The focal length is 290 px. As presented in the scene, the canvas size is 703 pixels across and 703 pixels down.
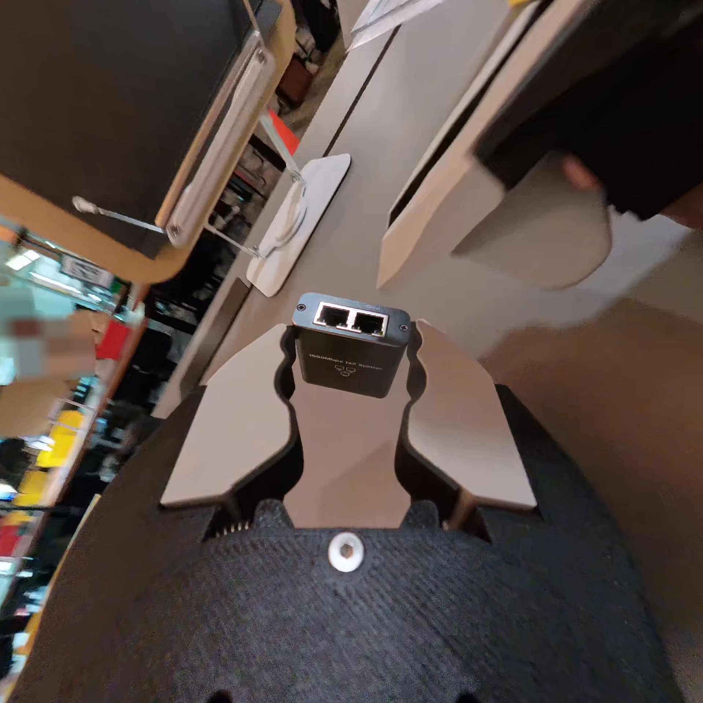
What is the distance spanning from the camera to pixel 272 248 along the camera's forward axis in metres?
0.480

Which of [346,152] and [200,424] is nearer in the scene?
[200,424]

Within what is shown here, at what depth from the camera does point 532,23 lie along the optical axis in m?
0.088

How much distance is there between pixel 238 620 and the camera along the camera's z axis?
4.3 centimetres

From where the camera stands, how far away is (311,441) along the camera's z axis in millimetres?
260

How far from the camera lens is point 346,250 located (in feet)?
1.083

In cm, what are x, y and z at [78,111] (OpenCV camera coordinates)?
(-26.3, -23.1, 28.4)

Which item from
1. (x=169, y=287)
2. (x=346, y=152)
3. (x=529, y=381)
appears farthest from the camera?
(x=169, y=287)

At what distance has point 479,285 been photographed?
19.6 centimetres

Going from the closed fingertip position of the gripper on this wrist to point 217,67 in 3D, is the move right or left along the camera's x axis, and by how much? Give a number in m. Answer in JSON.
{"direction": "left", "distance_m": 0.132}

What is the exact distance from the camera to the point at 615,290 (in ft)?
0.470

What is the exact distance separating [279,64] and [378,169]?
14.4 centimetres

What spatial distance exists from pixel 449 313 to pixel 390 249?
114 millimetres

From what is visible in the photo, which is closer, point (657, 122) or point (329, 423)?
point (657, 122)

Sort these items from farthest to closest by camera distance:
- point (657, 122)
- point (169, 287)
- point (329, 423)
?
point (169, 287), point (329, 423), point (657, 122)

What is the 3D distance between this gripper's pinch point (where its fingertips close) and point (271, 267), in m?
0.360

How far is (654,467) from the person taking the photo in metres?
0.114

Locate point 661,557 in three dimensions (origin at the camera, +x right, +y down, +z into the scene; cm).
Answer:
(11.1, 7.4, 10.6)

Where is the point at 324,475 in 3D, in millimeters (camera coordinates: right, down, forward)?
(-21, 99, 235)

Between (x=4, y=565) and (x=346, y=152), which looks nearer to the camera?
(x=346, y=152)

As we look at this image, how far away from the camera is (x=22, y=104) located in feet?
0.911

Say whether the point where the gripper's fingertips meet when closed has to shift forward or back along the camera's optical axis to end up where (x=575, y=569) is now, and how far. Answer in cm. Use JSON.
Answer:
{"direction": "back", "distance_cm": 9.3}

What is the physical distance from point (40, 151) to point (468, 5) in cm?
47.3

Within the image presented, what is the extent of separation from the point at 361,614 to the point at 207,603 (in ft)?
0.076

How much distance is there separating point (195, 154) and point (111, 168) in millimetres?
84

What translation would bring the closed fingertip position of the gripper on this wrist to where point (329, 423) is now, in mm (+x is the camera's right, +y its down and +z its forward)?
(-17, 71, 108)
